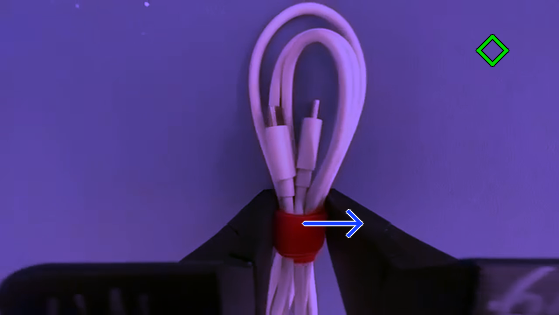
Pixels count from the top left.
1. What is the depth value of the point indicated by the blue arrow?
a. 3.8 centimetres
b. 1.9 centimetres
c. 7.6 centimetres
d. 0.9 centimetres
c
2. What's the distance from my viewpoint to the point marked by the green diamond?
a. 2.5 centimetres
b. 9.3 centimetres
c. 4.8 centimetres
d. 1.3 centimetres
b
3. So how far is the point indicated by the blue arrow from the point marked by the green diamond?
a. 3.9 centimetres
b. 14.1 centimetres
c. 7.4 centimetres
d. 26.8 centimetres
c
